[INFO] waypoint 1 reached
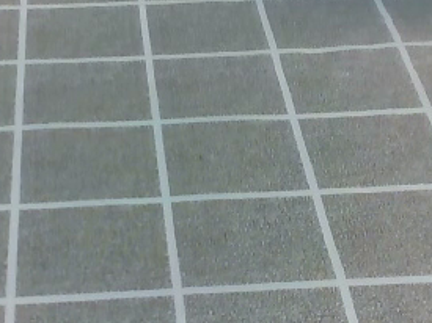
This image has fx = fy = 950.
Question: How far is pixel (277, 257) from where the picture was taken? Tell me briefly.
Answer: Pixel (277, 257) sits about 11.3 inches away.

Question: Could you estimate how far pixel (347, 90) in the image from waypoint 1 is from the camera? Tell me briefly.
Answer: Roughly 13.8 inches from the viewpoint.

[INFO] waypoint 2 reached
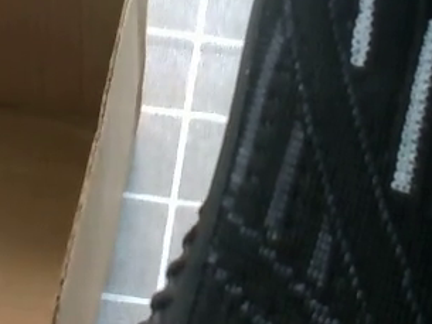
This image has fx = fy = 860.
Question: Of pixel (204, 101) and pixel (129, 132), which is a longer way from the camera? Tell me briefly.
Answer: Pixel (204, 101) is further away.

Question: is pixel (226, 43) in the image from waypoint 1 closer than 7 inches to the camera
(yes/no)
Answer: No

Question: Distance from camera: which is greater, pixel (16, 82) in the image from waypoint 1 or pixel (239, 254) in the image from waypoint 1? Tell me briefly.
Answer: I'd go with pixel (16, 82) in the image from waypoint 1.

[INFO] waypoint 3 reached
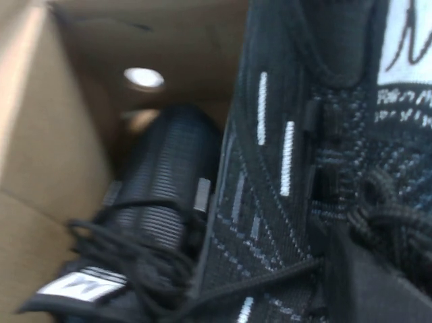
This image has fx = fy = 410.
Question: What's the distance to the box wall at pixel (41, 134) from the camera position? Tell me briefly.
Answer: Depth: 9.7 inches.

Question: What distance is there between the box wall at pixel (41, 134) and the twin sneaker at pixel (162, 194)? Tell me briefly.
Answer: I get 3.2 inches.

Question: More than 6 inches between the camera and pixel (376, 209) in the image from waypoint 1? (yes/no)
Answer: Yes

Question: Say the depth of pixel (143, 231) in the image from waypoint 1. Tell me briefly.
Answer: Close to 11.5 inches.

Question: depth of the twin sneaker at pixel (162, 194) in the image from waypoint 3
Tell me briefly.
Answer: The depth is 10.5 inches.

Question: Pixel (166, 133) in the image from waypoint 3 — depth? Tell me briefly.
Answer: Estimated at 11.7 inches.

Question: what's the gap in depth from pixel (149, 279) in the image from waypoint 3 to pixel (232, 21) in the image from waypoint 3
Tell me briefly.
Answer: Close to 1.6 inches.

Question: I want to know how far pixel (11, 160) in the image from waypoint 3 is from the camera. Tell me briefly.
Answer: It's 8.8 inches away.

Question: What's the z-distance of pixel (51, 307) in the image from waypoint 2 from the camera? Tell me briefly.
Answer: Depth: 13.0 inches.

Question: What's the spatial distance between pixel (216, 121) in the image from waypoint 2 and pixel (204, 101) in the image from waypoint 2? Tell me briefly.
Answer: Straight line: 0.5 inches.

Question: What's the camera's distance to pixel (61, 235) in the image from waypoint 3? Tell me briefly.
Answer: I'd estimate 10.1 inches.

